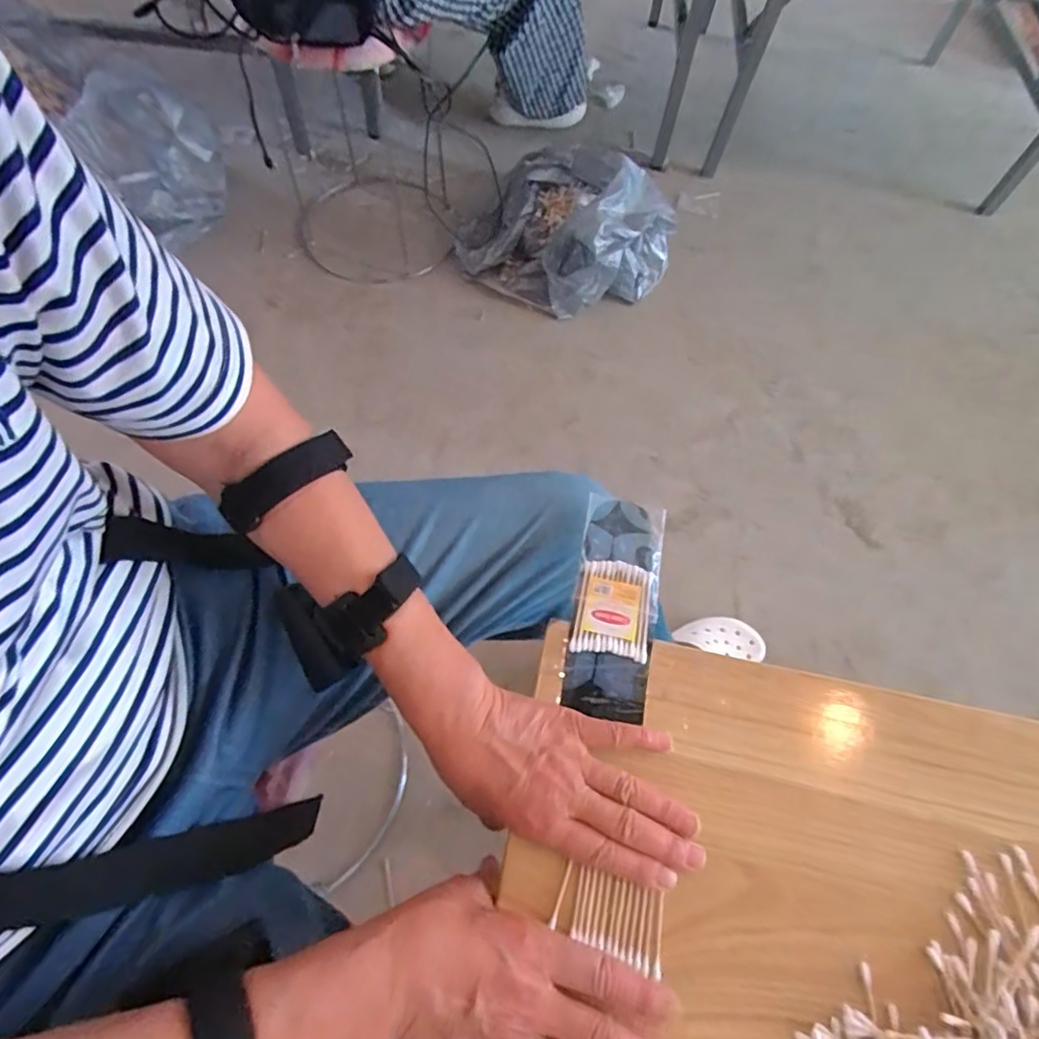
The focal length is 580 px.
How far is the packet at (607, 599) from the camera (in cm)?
44.6
